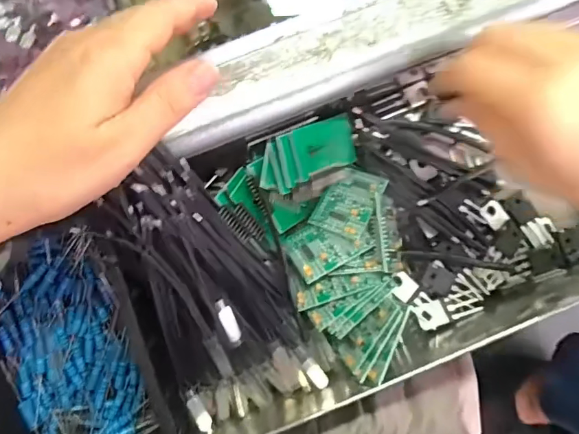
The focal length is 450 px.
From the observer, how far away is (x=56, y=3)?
0.27 m

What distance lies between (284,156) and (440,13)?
11.9 centimetres

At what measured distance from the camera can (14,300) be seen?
0.812 feet

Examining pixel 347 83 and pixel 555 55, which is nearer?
pixel 555 55

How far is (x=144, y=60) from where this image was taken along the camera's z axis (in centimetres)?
17.1

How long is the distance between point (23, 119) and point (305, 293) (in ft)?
0.59

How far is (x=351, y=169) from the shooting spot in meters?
0.29

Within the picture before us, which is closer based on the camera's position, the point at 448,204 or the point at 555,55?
the point at 555,55

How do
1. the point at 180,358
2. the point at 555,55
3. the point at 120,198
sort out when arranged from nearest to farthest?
1. the point at 555,55
2. the point at 120,198
3. the point at 180,358

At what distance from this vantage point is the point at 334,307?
275mm

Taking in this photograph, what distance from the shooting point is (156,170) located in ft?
0.73

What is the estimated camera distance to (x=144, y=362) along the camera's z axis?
22.9 centimetres

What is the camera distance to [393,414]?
1.149ft

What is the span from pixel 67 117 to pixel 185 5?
7.7 cm

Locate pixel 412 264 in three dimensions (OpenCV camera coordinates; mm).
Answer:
(76, 28, 314)

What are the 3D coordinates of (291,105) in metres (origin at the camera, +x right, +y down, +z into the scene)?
(0.000, -0.062, 0.246)

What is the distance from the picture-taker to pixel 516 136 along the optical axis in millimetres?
218

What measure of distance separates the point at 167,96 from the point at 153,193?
2.65 inches

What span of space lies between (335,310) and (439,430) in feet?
0.51

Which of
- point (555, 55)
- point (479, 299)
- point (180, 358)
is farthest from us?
point (479, 299)

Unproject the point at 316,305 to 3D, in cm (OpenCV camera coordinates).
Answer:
(1.3, 4.9, 27.3)

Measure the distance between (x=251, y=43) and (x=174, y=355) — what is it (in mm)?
183

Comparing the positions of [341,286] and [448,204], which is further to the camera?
[448,204]
